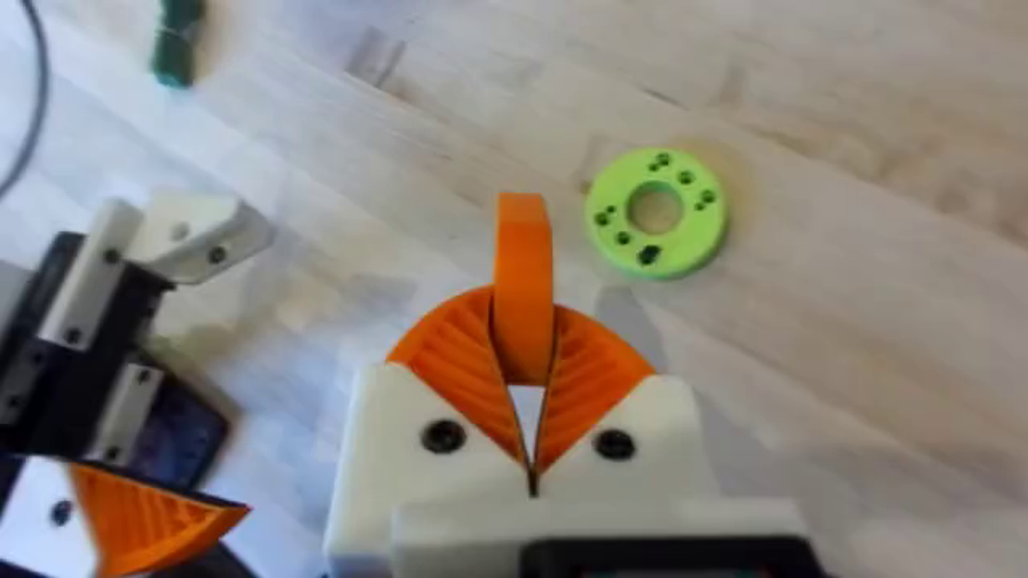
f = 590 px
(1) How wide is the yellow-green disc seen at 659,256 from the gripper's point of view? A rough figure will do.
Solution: 9 cm
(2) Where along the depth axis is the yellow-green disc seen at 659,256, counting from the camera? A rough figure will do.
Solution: 38 cm
